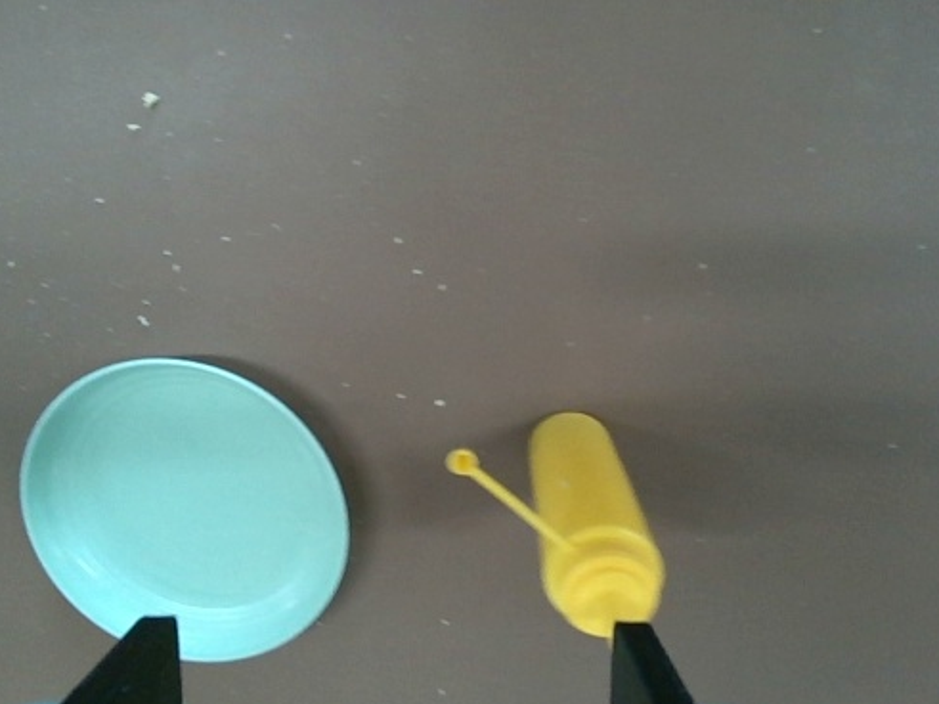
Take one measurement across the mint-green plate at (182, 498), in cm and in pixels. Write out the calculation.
Physical span ≈ 19.8 cm
Edge pixels: (26, 453), (344, 562)
Apparent span = √((344 - 26)² + (562 - 453)²) = 336 px
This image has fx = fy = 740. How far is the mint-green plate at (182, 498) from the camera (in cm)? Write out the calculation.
Depth = focal length × physical span / apparent span = 740 × 19.8 / 336 = 43.6 cm
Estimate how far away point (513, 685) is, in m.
0.486
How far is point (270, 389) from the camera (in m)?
0.438
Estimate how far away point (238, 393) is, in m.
0.428
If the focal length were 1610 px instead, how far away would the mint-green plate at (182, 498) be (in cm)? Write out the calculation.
Depth = focal length × physical span / apparent span = 1610 × 19.8 / 336 = 94.9 cm
